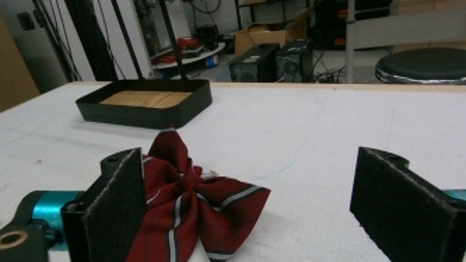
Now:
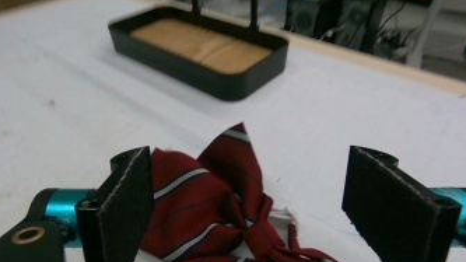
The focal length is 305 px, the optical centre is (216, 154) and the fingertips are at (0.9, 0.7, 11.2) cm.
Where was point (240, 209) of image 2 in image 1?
[176, 171]
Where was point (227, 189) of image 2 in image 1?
[166, 163]
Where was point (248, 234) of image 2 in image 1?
[182, 181]
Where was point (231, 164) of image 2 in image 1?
[168, 148]
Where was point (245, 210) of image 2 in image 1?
[179, 169]
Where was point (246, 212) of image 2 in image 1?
[179, 169]
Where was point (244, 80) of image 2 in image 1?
[179, 110]
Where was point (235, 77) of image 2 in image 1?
[172, 109]
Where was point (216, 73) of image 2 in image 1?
[158, 110]
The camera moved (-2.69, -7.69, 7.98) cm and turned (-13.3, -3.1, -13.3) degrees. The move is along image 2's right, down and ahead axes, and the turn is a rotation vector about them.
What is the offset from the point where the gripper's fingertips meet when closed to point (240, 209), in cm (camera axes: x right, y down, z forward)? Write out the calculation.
Match in image 1: (176, 171)
Lens distortion: small
Corrected for the turn = (176, 171) rotated by (13.3, 3.1, 13.3) degrees = (197, 92)
Disparity in y = 92 − 209 = -117 px
Pixels from centre = 92 − 154 = -62 px
Depth = (focal length × move down − pixels from centre × move ahead) / disparity = (305 × (-7.69) − (-62) × 7.98) / (-117) = (-2345.45 − (-494.76)) / (-117) = -1850.69 / (-117) = 15.8 cm
Right of the camera = (x − centre x) × depth / focal length = (240 − 216) × 15.8 / 305 = 1.2 cm
Down from the camera = (y − centre y) × depth / focal length = (209 − 154) × 15.8 / 305 = 2.8 cm
From the fingertips = (right, down, depth) − fingertips = (1.2, 2.8, 15.8) − (0.9, 0.7, 11.2) = (0.3, 2.1, 4.6) cm
Would the fingertips close on that exact spot? no
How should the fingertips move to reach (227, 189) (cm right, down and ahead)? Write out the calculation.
Match in image 1: (166, 163)
Lens distortion: small
Corrected for the turn = (166, 163) rotated by (13.3, 3.1, 13.3) degrees = (189, 82)
Disparity in y = 82 − 189 = -107 px
Pixels from centre = 82 − 154 = -72 px
Depth = (focal length × move down − pixels from centre × move ahead) / disparity = (305 × (-7.69) − (-72) × 7.98) / (-107) = (-2345.45 − (-574.56)) / (-107) = -1770.89 / (-107) = 16.6 cm
Right of the camera = (x − centre x) × depth / focal length = (227 − 216) × 16.6 / 305 = 0.6 cm
Down from the camera = (y − centre y) × depth / focal length = (189 − 154) × 16.6 / 305 = 1.9 cm
From the fingertips = (right, down, depth) − fingertips = (0.6, 1.9, 16.6) − (0.9, 0.7, 11.2) = (-0.3, 1.2, 5.4) cm
Would the fingertips close on that exact spot? no
